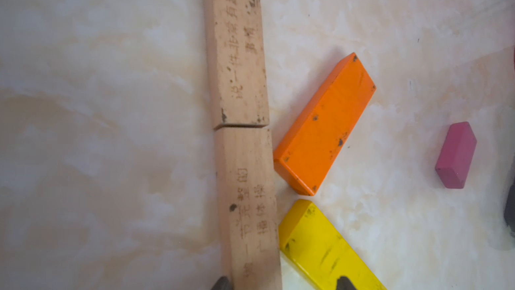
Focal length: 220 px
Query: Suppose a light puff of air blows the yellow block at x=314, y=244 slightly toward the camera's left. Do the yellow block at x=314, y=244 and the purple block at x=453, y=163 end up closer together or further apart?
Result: Further apart
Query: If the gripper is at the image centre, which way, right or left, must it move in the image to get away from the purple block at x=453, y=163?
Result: Left
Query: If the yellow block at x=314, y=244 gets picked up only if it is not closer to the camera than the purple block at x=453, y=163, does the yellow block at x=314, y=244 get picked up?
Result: No
